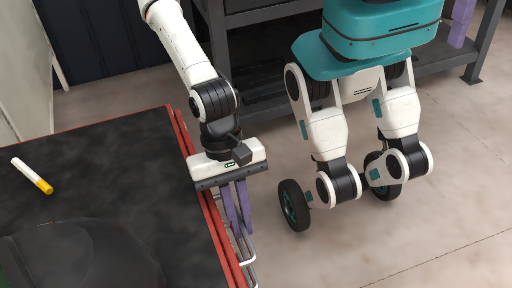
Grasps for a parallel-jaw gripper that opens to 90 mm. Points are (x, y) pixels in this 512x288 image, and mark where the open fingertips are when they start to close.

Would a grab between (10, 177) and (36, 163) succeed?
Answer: Yes

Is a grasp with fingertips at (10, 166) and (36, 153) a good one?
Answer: No

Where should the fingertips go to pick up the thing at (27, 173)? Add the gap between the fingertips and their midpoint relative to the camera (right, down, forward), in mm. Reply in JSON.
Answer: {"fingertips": [[22, 182], [41, 170]], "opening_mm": 39, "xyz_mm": [-423, 62, 804]}

